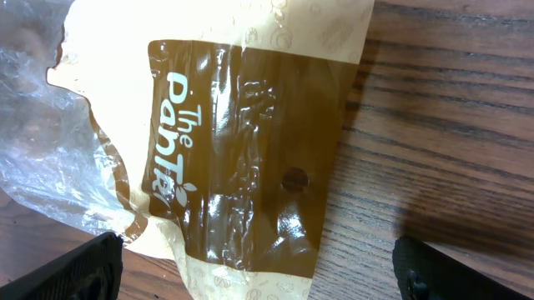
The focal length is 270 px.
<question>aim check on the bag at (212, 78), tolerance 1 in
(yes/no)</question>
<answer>no</answer>
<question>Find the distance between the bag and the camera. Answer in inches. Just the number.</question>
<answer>2.9</answer>
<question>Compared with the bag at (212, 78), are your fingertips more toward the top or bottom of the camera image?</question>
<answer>bottom</answer>
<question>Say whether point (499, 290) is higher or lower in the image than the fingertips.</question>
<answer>lower</answer>
